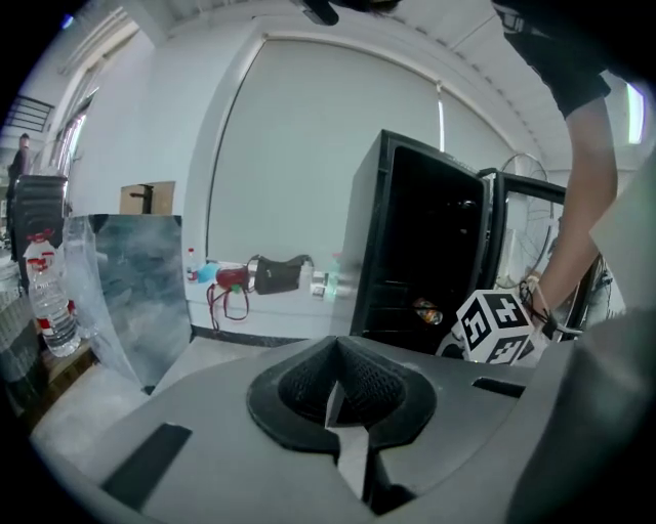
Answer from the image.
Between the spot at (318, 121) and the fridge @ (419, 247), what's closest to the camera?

Of the fridge @ (419, 247) and the spot at (318, 121), the one nearer the lens is the fridge @ (419, 247).

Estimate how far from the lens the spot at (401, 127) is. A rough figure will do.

In this image, the depth of the spot at (401, 127) is roughly 931 mm.

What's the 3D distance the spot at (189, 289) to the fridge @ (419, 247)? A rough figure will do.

The spot at (189, 289) and the fridge @ (419, 247) are 1299 mm apart.

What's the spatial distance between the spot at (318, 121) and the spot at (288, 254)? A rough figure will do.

The Euclidean distance from the spot at (318, 121) to the spot at (288, 254) measures 965 mm.

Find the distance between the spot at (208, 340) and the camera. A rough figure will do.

The spot at (208, 340) sits 827 mm from the camera.

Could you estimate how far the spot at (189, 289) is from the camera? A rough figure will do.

The range from the camera to the spot at (189, 289) is 758 mm.

